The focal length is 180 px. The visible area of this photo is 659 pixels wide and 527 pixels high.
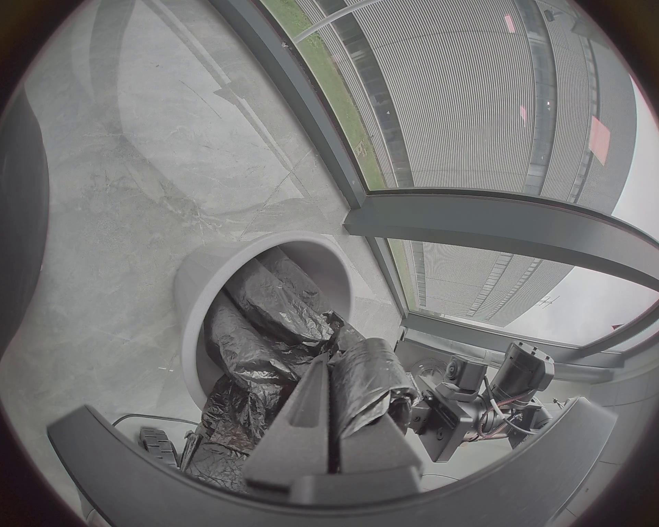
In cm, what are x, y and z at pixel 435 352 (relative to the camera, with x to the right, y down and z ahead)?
(106.7, 89.6, 152.5)

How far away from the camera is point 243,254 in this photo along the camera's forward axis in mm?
122

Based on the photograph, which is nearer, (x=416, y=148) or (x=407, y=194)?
(x=416, y=148)

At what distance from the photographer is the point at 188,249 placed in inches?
10.60

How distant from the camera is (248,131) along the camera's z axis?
0.309 meters

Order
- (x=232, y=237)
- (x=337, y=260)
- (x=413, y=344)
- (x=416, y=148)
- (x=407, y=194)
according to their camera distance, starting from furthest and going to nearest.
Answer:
1. (x=413, y=344)
2. (x=407, y=194)
3. (x=416, y=148)
4. (x=232, y=237)
5. (x=337, y=260)

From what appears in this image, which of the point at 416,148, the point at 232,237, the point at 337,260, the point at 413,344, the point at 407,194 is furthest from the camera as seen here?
the point at 413,344

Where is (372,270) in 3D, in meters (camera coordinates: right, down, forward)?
(0.217, 0.034, 0.894)

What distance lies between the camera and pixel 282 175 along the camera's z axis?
40.3 cm

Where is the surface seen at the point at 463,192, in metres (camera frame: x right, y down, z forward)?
(0.414, -0.221, 0.451)

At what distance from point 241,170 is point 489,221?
24.29 inches

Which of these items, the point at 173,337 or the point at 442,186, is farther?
the point at 442,186

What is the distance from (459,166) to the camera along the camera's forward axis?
0.398 meters

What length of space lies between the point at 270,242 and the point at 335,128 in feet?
1.649

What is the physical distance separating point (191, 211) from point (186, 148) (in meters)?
0.115

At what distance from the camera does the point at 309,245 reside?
182 millimetres

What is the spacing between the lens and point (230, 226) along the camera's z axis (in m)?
0.328

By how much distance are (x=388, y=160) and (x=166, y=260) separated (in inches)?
24.47

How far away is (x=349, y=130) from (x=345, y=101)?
9.1 cm

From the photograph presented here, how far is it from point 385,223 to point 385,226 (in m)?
0.012

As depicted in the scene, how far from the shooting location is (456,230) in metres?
0.411

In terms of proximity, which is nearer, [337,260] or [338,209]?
[337,260]

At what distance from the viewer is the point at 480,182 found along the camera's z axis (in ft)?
1.313
